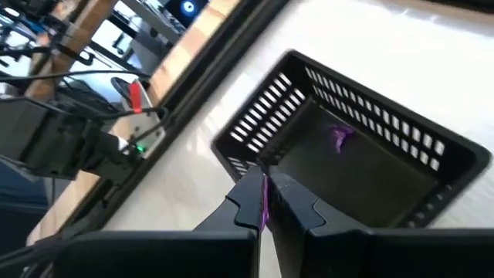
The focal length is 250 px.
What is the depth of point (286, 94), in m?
0.235
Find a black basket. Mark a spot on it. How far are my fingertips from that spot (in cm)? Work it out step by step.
Where the fingertips would meet: pixel (269, 181), depth ≈ 10.9 cm
Black basket: pixel (404, 164), depth ≈ 18.0 cm
Forward = object depth − fingertip depth = 18.0 − 10.9 = 7.1 cm
Right of the fingertips ≈ 10.3 cm
Down from the fingertips ≈ 0.1 cm
Distance = √(forward² + right² + down²) = √(7.1² + 10.3² + 0.1²) = 12.5 cm
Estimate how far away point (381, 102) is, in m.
0.156
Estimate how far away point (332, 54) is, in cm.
25.9
